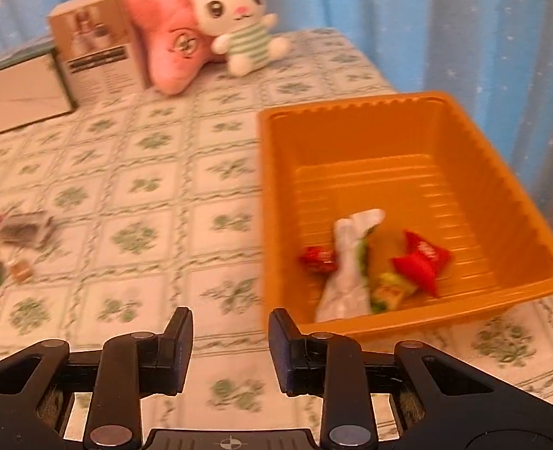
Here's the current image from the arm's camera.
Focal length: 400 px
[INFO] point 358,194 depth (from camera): 0.406m
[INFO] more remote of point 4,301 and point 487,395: point 4,301
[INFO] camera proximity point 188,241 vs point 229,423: point 229,423
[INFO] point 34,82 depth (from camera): 0.594m
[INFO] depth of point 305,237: 0.373m
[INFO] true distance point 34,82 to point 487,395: 0.756m
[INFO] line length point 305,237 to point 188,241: 0.112m
